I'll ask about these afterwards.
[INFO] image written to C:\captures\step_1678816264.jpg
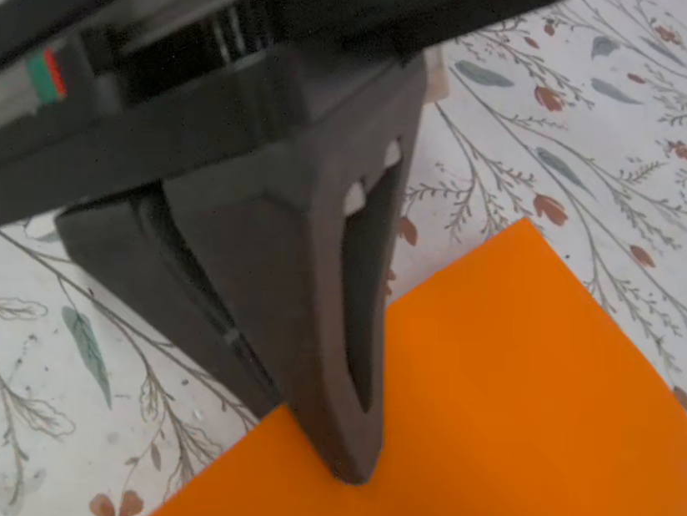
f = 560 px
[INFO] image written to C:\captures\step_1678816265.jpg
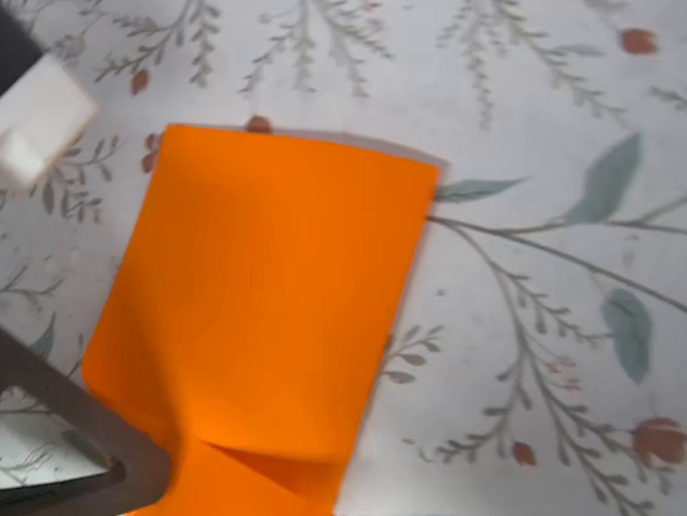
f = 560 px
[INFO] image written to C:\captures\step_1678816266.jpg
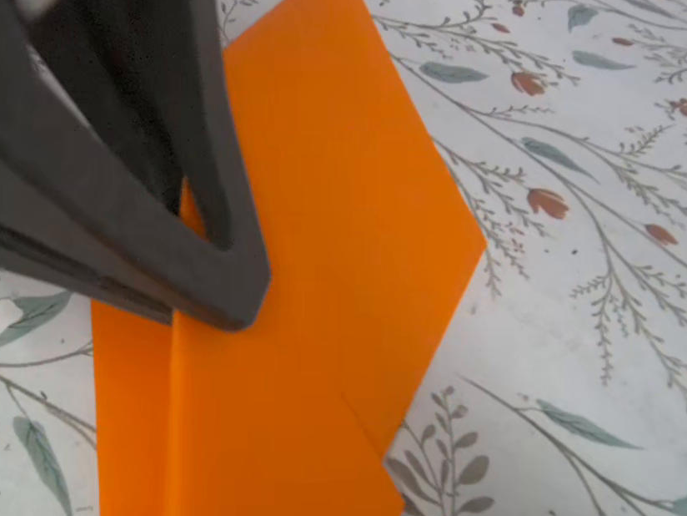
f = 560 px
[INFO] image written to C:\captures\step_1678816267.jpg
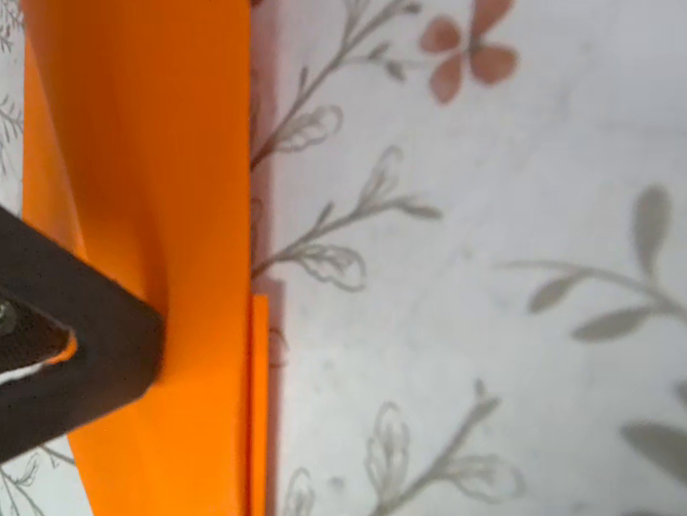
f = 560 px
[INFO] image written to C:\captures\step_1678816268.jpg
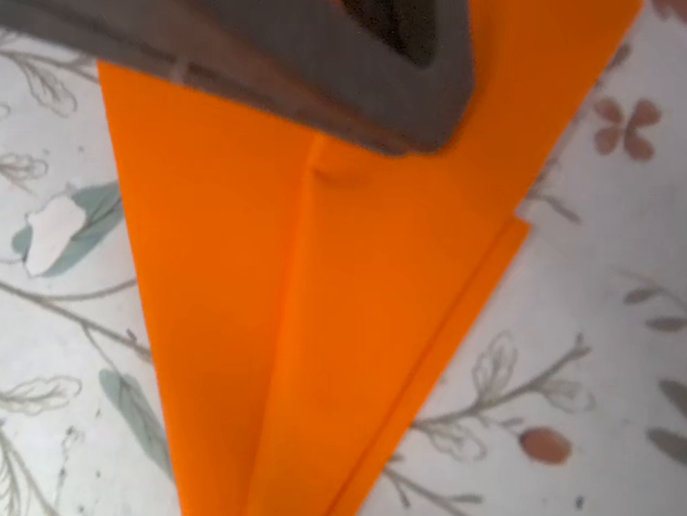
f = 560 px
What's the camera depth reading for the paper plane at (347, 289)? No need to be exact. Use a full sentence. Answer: The distance from the camera to the paper plane at (347, 289) is 11 centimetres.
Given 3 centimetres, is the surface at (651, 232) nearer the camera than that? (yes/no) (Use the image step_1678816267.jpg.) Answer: No.
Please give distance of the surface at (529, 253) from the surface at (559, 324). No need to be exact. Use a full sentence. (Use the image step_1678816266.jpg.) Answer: The straight-line distance between the surface at (529, 253) and the surface at (559, 324) is 3 centimetres.
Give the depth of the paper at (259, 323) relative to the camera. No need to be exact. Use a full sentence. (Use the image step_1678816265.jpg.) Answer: The paper at (259, 323) has a depth from the camera of 18 centimetres.
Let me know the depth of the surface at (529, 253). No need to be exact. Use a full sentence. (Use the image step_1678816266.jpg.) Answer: Along the camera's viewing axis, the surface at (529, 253) is 22 centimetres out.
